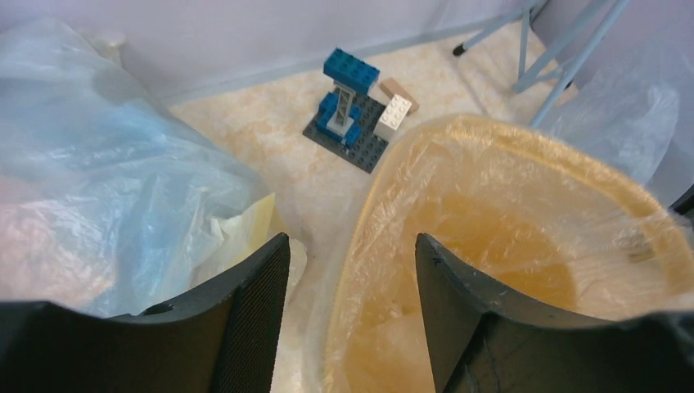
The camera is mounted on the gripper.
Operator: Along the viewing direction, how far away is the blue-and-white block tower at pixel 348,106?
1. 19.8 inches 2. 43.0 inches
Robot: 1.
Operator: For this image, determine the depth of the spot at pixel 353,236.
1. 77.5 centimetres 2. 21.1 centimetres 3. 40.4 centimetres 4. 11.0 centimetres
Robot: 2.
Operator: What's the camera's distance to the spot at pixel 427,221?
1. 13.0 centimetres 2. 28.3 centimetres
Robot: 2.
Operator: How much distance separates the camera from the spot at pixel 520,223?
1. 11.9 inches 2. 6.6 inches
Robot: 1.
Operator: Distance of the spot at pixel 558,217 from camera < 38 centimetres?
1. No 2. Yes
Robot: 2.
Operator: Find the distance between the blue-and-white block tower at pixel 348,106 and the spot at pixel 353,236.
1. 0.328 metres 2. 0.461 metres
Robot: 1.
